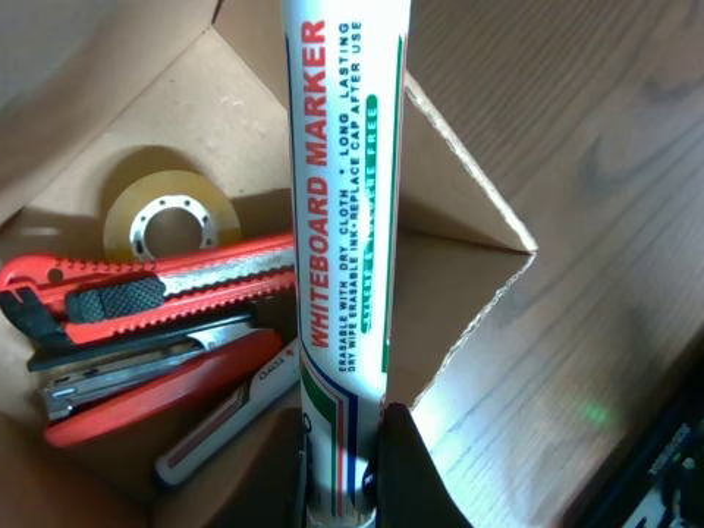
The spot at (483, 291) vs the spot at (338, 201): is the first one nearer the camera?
nope
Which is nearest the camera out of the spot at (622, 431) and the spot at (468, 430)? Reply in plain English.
The spot at (468, 430).
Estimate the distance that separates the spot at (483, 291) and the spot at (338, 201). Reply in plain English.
About 4.7 inches, straight-line.
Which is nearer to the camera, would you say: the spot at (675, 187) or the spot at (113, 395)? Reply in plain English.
The spot at (113, 395) is closest.
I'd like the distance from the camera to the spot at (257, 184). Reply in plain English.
It's 8.7 inches away.
